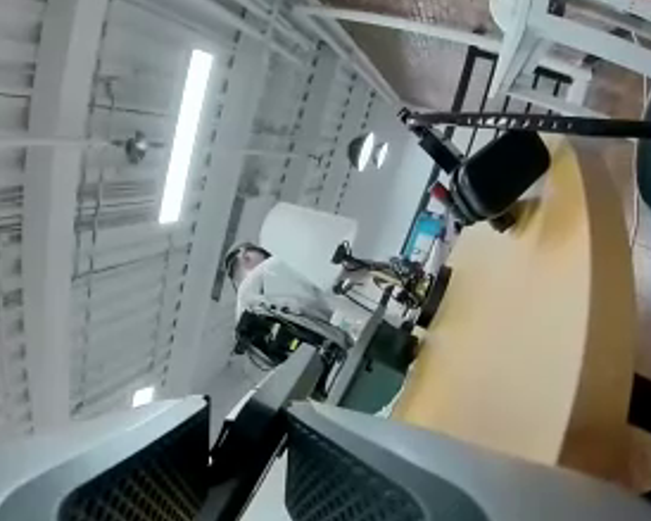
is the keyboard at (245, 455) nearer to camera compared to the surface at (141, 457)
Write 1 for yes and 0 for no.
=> 0
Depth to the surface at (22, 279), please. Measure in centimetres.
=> 187.1 centimetres
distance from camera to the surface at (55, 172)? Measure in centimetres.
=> 166.3 centimetres
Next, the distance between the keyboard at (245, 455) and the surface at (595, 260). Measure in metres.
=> 0.238 metres
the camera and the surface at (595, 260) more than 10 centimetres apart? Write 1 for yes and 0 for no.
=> 1
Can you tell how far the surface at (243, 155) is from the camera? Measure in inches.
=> 125.2 inches
